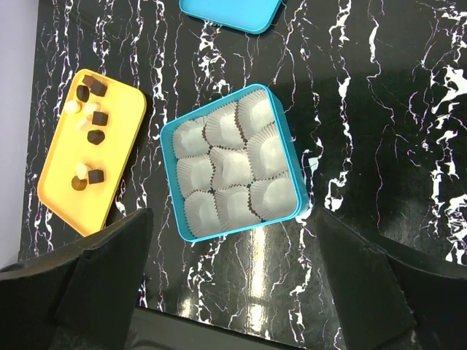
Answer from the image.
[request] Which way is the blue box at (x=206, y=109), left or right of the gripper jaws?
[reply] My answer: left.
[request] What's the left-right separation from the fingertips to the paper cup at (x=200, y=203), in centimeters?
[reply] Approximately 5.4 cm to the left.
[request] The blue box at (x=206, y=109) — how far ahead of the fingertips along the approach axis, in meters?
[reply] I'd say 0.267 m.
